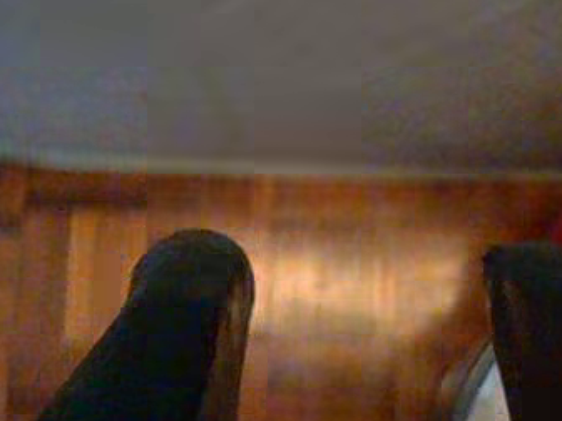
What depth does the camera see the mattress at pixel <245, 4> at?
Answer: 36 centimeters
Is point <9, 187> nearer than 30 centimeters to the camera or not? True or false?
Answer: false
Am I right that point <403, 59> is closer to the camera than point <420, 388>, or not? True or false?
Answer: true
